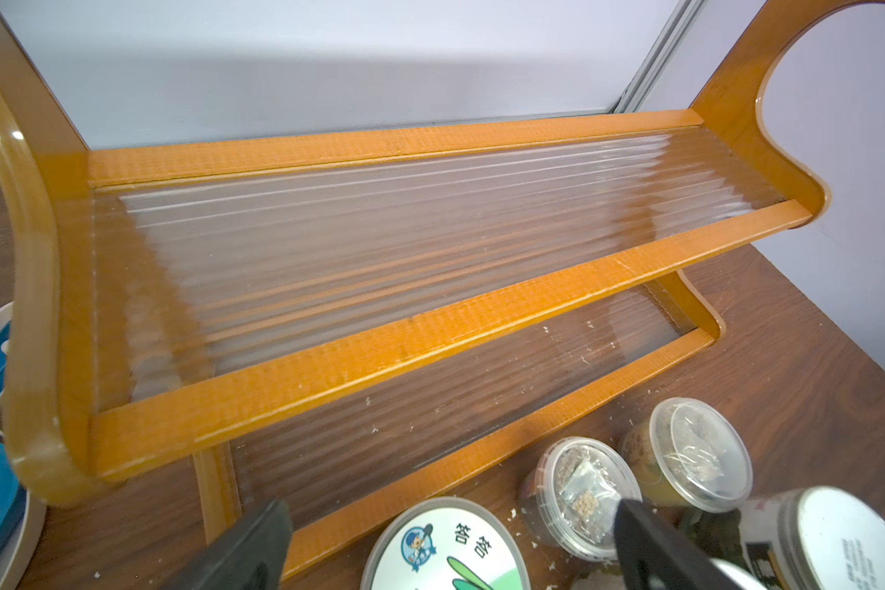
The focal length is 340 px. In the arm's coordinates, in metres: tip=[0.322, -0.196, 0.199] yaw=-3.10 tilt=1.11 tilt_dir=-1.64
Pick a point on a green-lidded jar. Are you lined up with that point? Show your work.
Green-lidded jar: pixel (449, 555)
Going straight down, the gripper lands at: (404, 528)
Error right in the image ≈ 0.023 m
Error up in the image ≈ -0.010 m
Image right, in the arm's axes = (cos(yaw), sin(yaw)) = (cos(-3.10), sin(-3.10)) = (-0.999, -0.042)
Image up, in the arm's axes = (-sin(yaw), cos(yaw)) = (0.042, -0.999)
Move = error right * image right + error up * image up = 0.023 * (-0.999, -0.042) + (-0.010) * (0.042, -0.999) = (-0.023, 0.009) m
New position = tip + move = (0.322, -0.196) + (-0.023, 0.009) = (0.299, -0.187) m
Length of the move = sqrt((-0.023)^2 + 0.009^2) = 0.025 m
Lined up (within 0.02 m)? 0.025 >= 0.02, so no
